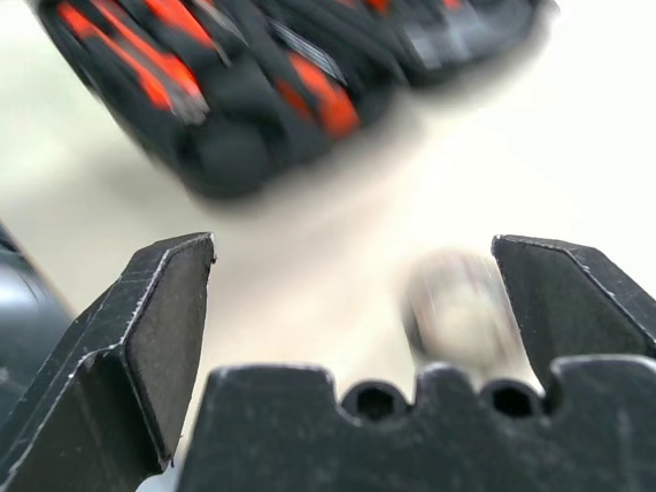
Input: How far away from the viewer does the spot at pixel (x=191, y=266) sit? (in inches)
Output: 3.4 in.
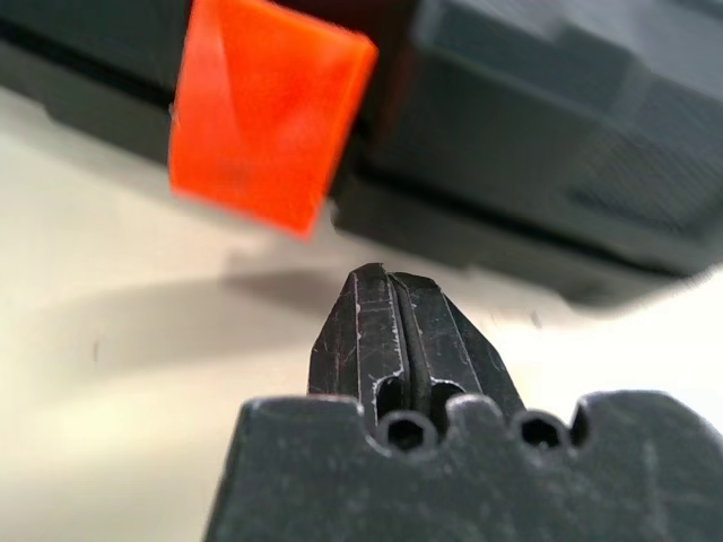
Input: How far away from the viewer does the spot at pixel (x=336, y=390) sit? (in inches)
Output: 2.4 in.
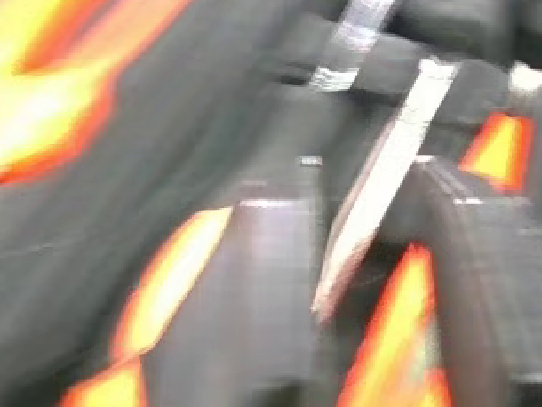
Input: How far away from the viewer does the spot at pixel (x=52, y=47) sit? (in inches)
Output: 6.9 in.
